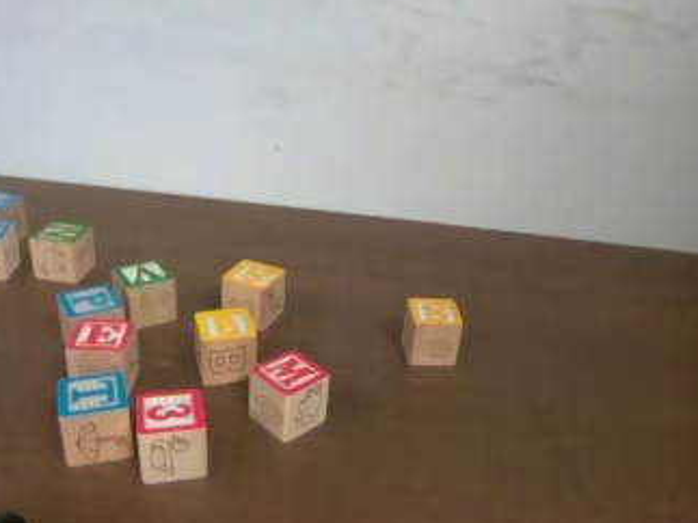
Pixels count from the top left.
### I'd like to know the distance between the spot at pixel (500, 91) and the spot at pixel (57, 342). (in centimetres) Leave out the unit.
37.9

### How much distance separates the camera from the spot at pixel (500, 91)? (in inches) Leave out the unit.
22.4

